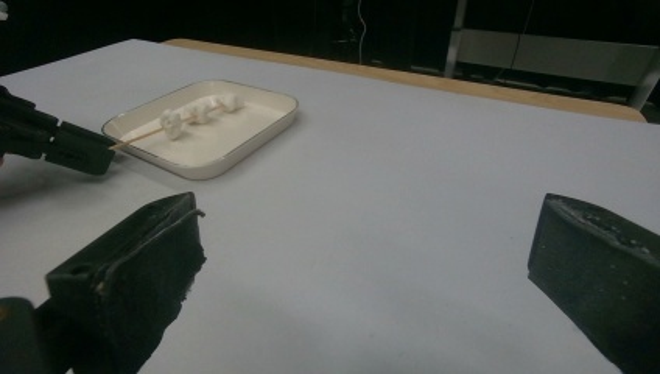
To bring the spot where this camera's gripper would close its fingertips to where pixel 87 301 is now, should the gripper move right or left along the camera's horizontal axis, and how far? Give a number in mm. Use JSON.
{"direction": "left", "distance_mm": 48}

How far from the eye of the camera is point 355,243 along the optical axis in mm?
220

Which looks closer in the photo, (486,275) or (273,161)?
(486,275)

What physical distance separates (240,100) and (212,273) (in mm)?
236

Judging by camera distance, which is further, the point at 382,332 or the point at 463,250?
the point at 463,250

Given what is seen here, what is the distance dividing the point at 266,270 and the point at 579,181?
247 mm

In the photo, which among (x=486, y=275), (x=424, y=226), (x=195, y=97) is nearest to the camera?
(x=486, y=275)

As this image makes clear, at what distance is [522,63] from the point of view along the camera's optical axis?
1.52 metres

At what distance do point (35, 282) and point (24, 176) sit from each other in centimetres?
13.8

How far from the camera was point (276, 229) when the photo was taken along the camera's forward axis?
0.23 meters

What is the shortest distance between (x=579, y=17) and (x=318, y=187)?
1.65m

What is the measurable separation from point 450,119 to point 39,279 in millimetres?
359

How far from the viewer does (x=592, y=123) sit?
33.3 cm

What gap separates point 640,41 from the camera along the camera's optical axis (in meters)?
1.31

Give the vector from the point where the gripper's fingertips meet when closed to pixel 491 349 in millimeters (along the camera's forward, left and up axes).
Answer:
(52, -70, -73)

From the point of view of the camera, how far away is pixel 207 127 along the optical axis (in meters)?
0.35

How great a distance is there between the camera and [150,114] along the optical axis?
35.8cm

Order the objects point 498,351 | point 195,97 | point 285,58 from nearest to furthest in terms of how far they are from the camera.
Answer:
point 498,351 < point 195,97 < point 285,58

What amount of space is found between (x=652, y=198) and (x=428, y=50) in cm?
159.7

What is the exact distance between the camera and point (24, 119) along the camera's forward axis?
252 mm

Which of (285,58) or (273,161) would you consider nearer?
(273,161)

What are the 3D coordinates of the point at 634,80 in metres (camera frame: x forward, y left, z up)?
(1.343, -1.217, 0.425)

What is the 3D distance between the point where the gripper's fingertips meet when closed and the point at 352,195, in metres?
0.15

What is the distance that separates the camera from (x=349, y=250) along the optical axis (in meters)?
0.22

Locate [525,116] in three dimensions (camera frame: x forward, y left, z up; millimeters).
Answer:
(349, -203, 73)

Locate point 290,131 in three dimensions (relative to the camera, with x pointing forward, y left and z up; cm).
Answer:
(34.0, 3.9, 5.5)

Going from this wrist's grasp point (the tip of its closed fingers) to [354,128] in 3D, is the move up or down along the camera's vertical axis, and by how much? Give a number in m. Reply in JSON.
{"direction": "up", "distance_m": 0.065}
